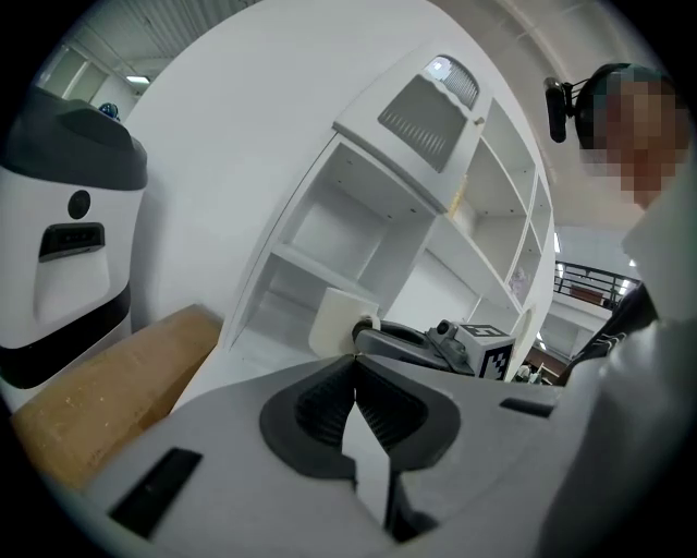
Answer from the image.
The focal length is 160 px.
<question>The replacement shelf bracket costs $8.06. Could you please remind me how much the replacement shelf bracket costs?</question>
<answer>$8.06</answer>
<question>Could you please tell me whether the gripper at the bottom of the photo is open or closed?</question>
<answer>It looks closed or nearly closed.</answer>
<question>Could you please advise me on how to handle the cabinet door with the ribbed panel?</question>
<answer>Please move it gently by its frame or small knob, without pressing on the ribbed panel.</answer>
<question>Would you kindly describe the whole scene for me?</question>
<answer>This is a fisheye view of an indoor space with a white shelving unit against a white wall. A white and dark grey machine and a brown box-like object are on the left, and a person wearing something dark on their head is on the right. Grey and black gripper parts fill the foreground, with a cream object and a block bearing a black-and-white marker just beyond them.</answer>
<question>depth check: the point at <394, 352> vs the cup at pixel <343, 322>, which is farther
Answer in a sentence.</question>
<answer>The cup at pixel <343, 322> sits farther back.</answer>
